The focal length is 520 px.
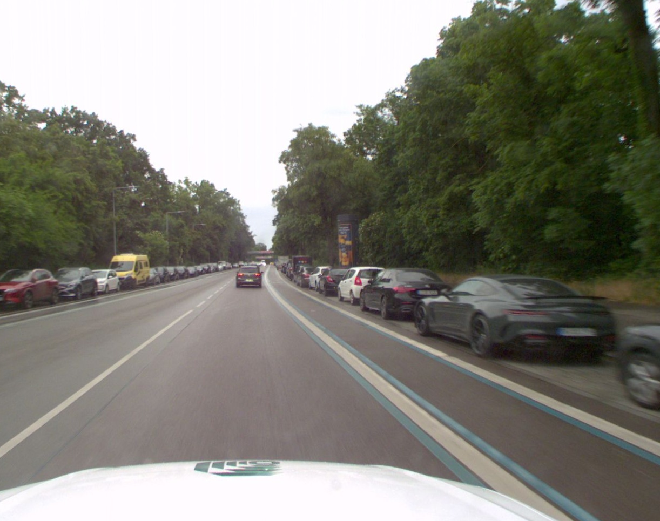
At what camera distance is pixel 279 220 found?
70521mm

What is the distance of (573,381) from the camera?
24.7 feet

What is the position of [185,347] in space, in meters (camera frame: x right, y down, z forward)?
(-2.71, 1.59, 9.35)

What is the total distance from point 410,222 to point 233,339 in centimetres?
2263

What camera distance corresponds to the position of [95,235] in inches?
1459

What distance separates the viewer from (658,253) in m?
17.3

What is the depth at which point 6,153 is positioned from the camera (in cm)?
3064

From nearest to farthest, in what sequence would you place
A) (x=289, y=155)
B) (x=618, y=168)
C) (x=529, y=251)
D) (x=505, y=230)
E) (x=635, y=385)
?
1. (x=635, y=385)
2. (x=618, y=168)
3. (x=505, y=230)
4. (x=529, y=251)
5. (x=289, y=155)

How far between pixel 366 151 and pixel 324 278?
29.1 metres

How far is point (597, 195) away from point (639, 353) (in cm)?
1580

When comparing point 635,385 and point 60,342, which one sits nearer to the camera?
point 635,385

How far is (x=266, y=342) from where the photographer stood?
10.3 metres

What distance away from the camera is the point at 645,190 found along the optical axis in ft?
46.6

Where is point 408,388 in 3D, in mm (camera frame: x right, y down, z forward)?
(893, 1571, 6822)

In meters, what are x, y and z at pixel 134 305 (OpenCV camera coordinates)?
(-7.86, 1.80, 19.80)

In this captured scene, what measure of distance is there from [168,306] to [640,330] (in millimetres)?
15878

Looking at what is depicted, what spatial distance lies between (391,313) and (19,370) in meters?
10.2

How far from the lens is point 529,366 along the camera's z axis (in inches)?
338

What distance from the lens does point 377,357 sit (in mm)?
8977

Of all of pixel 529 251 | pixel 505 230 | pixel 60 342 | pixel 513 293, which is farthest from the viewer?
pixel 529 251

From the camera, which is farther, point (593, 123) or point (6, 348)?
point (593, 123)

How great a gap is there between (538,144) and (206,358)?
17346 millimetres

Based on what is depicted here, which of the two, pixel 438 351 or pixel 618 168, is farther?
pixel 618 168
